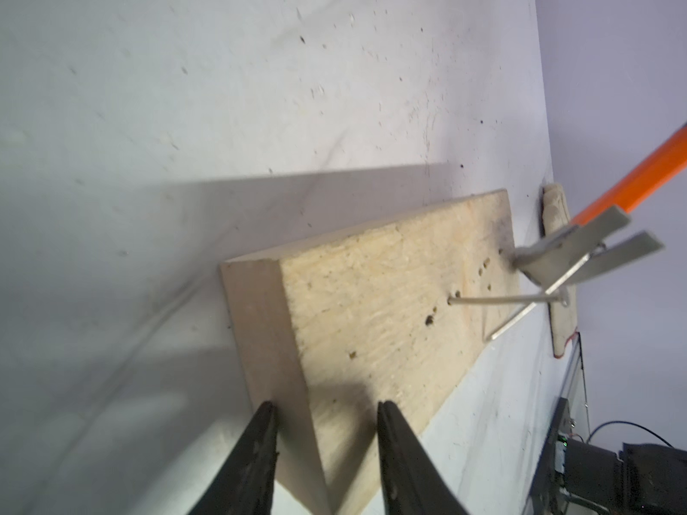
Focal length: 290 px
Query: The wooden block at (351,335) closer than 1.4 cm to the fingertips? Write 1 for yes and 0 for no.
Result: 0
